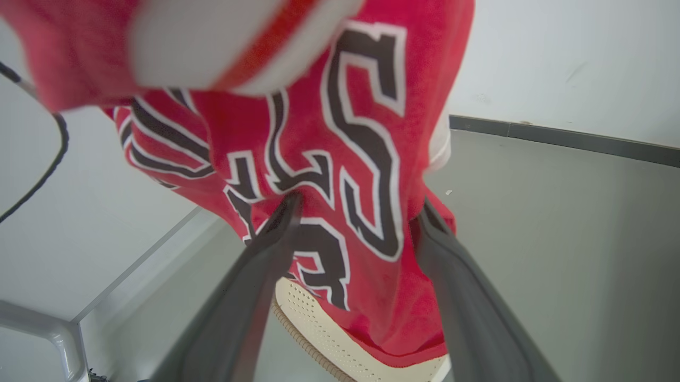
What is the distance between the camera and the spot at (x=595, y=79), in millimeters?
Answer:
Estimated at 455 mm.
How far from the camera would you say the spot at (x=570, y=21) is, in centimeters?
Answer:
It's 42.7 cm away.
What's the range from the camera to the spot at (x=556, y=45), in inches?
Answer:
Around 18.0 in.
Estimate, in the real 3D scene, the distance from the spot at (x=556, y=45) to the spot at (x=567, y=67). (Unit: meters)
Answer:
Best guess: 0.046 m.
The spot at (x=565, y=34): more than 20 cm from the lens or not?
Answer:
yep
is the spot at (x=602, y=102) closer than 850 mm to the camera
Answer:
yep
